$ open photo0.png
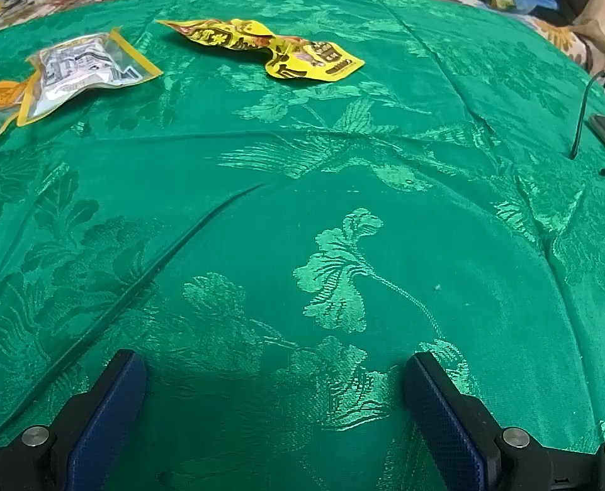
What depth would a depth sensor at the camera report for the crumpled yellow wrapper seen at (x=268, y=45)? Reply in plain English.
The picture puts the crumpled yellow wrapper seen at (x=268, y=45) at a depth of 9.7 in.
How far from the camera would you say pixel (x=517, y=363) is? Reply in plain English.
Pixel (x=517, y=363) is at a depth of 4.7 in.
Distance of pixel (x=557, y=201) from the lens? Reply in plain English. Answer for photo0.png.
The distance from the camera to pixel (x=557, y=201) comes out to 6.9 in.
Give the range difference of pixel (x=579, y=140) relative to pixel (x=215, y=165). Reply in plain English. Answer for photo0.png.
The offset in depth of pixel (x=579, y=140) relative to pixel (x=215, y=165) is 1.7 in.
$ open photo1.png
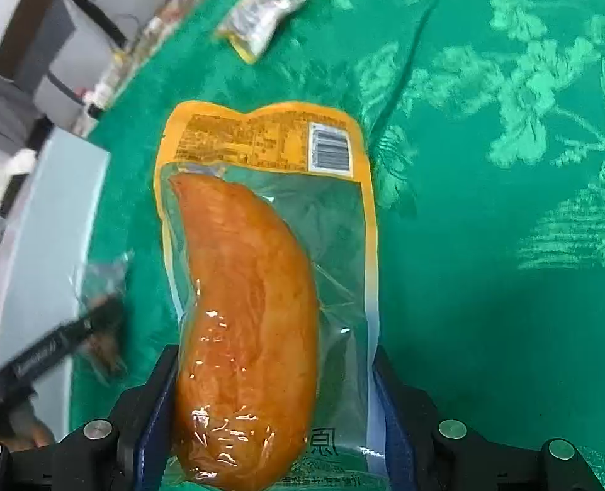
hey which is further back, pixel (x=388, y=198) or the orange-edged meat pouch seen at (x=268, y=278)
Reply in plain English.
From the camera's viewpoint, the farther of pixel (x=388, y=198) and the orange-edged meat pouch seen at (x=268, y=278) is pixel (x=388, y=198).
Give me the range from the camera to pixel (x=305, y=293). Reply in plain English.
Measured from the camera, pixel (x=305, y=293) is 4.1 in away.
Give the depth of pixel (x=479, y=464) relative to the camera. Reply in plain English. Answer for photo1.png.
The distance from the camera to pixel (x=479, y=464) is 2.5 in.
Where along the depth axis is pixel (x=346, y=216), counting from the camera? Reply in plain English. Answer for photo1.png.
From the look of it, pixel (x=346, y=216) is 5.3 in from the camera.
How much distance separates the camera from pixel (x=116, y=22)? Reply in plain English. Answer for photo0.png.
Looking through the camera, pixel (x=116, y=22) is about 12.8 in away.
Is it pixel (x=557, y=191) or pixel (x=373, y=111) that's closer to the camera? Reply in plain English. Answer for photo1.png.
Between pixel (x=373, y=111) and pixel (x=557, y=191), the nearer to the camera turns out to be pixel (x=557, y=191).
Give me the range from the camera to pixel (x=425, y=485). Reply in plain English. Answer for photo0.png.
Pixel (x=425, y=485) has a depth from the camera of 3.7 in.
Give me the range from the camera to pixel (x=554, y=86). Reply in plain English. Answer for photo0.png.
The picture puts pixel (x=554, y=86) at a depth of 11.0 in.
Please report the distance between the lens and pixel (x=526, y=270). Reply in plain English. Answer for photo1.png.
The estimated depth of pixel (x=526, y=270) from the camera is 4.8 in.
